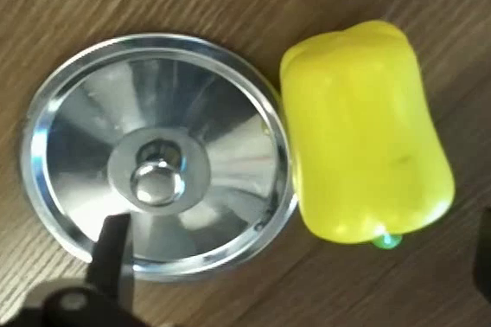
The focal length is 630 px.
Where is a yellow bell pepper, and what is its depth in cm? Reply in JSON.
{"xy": [371, 169], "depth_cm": 18.4}
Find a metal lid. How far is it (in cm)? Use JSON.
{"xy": [156, 143], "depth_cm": 22.0}
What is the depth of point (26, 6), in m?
0.202
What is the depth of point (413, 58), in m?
0.192
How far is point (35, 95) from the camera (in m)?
0.214
